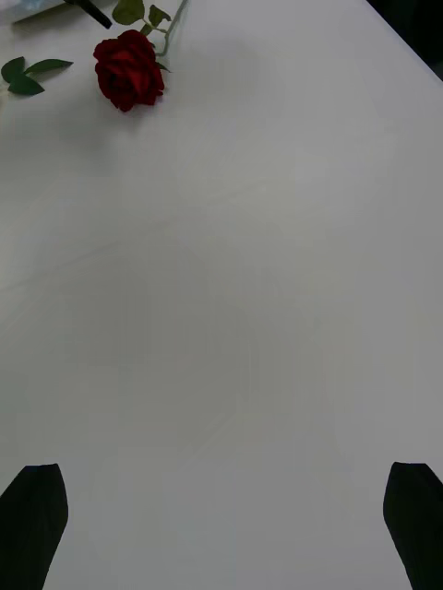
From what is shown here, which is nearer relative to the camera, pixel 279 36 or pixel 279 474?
pixel 279 474

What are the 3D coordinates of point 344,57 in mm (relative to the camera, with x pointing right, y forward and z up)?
(175, 490, 327)

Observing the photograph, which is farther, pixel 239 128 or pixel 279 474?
pixel 239 128

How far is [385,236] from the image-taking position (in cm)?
39.2

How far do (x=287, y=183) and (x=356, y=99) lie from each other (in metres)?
0.157

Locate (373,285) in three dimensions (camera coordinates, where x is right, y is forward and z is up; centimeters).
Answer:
(16.2, 37.5, 1.1)

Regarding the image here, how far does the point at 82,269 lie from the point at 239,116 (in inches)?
11.18

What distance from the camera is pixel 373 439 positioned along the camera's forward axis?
1.067 ft

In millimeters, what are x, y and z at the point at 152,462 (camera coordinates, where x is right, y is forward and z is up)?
(-61, 343, -158)

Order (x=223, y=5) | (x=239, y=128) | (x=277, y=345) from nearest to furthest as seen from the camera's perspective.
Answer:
1. (x=277, y=345)
2. (x=239, y=128)
3. (x=223, y=5)

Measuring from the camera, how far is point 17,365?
39.6 cm

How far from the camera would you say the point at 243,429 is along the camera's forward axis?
0.343 meters

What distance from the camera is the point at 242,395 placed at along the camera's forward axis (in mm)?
354

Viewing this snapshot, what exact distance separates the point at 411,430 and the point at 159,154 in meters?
0.423

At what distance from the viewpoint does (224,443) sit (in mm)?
340

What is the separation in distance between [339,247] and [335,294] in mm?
55

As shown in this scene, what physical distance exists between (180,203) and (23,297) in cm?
21.7

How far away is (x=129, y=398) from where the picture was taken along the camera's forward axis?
14.45 inches

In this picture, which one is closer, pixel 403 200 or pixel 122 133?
pixel 403 200

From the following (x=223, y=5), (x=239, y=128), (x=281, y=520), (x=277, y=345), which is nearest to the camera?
(x=281, y=520)

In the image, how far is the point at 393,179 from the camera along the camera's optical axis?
415 millimetres

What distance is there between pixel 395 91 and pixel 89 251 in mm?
435

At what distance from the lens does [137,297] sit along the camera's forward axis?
15.95 inches
